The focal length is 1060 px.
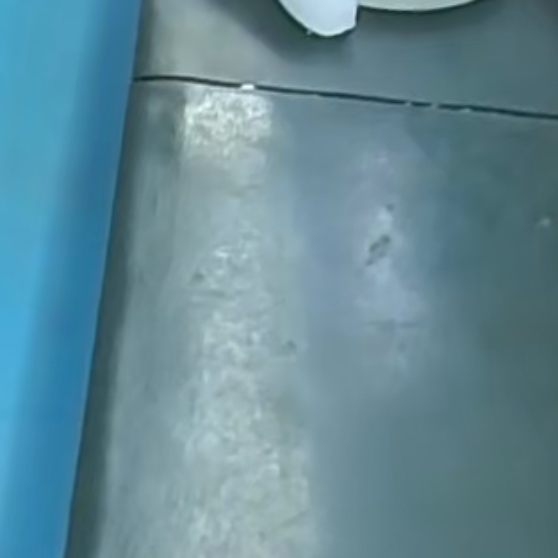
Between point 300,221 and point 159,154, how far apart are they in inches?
1.61

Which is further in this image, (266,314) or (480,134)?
(480,134)

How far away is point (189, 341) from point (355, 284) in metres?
0.04

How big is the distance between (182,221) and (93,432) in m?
0.06

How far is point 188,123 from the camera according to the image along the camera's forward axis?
27.7cm

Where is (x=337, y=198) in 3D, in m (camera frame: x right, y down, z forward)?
(0.015, -0.020, 0.265)

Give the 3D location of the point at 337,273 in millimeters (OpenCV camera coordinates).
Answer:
(14, -1, 251)

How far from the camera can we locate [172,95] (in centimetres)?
28.4

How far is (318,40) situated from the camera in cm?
31.0

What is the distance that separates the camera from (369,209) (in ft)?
0.87

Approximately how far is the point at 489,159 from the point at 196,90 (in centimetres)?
8.1

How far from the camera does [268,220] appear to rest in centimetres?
26.0

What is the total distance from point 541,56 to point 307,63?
7.0 centimetres

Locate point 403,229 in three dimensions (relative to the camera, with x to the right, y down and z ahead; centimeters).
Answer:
(3.1, -1.2, 26.3)

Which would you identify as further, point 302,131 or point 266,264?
point 302,131

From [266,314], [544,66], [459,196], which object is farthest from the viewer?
[544,66]

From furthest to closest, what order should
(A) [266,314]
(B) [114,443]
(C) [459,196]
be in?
(C) [459,196] > (A) [266,314] > (B) [114,443]

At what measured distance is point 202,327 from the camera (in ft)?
0.78

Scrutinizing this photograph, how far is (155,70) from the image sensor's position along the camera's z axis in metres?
0.29

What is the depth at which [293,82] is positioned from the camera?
0.972 ft

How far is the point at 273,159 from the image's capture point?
0.901ft

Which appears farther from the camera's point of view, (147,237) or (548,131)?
(548,131)

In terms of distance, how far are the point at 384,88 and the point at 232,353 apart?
105mm
